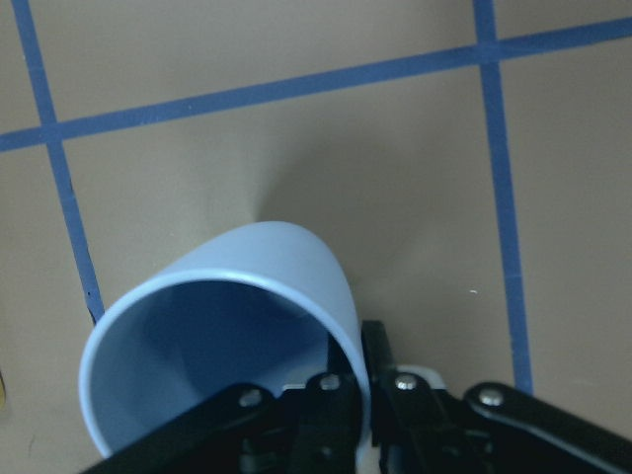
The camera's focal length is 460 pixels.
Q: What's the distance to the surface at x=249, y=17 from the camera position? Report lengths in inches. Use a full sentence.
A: From the lens, the surface at x=249, y=17 is about 9.3 in away.
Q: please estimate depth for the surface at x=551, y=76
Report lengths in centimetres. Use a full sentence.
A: The surface at x=551, y=76 lies at roughly 23.1 cm from the camera.
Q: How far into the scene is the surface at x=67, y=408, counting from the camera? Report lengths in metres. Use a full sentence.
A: Seen from the camera, the surface at x=67, y=408 lies at a depth of 0.292 m.
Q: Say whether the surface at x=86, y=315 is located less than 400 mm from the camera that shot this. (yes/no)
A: yes
